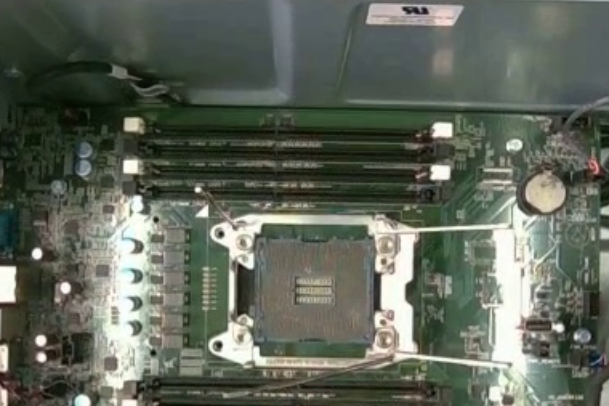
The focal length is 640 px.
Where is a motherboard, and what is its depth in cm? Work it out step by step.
Pixel: (218, 262)
Endpoints: (18, 327), (595, 323)
Span in the image = sqrt((595 - 18)^2 + (327 - 323)^2) = 577 px
True span ≈ 29.0 cm
Depth = focal length * true span / span in the image = 640 * 29.0 / 577 = 32.2 cm
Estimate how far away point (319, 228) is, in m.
0.319
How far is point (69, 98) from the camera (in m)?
0.304
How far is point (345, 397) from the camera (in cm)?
31.5
